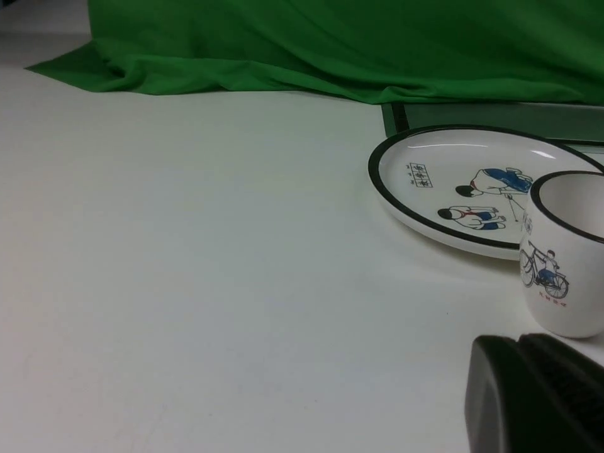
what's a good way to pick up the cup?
grip it gently by the sides, keeping it upright
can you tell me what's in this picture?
a white table with a black-rimmed plate and a matching cup decorated with little figures on the right, a green cloth along the back, and part of a dark gripper in the bottom right corner.
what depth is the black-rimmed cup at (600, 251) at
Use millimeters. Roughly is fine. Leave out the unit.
270
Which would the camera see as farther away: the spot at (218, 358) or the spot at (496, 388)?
spot at (218, 358)
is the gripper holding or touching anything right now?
no, nothing that can be seen
